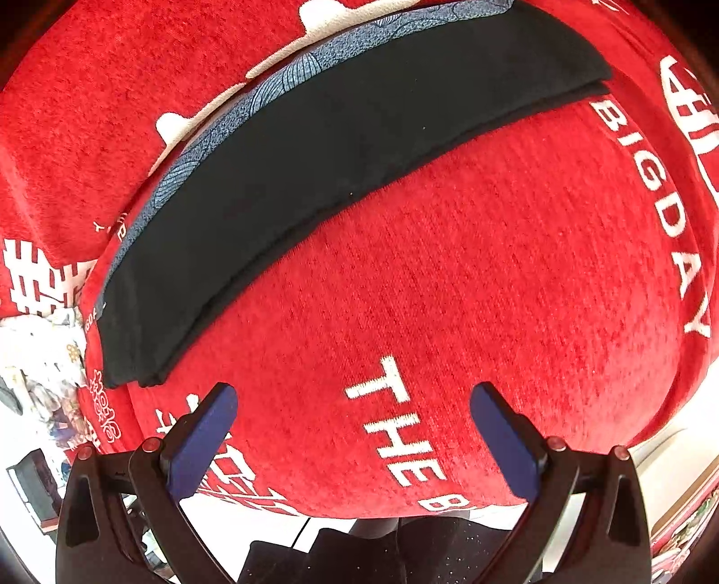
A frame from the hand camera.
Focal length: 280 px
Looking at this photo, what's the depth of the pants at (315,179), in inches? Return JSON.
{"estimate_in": 6}

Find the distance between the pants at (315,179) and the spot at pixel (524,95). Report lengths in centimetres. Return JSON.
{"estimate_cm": 14}

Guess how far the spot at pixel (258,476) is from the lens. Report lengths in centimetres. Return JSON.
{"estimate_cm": 22}

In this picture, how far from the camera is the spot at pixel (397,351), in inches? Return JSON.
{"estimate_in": 6}

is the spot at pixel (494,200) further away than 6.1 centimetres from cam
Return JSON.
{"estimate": true}

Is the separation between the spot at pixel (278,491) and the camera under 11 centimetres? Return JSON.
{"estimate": false}

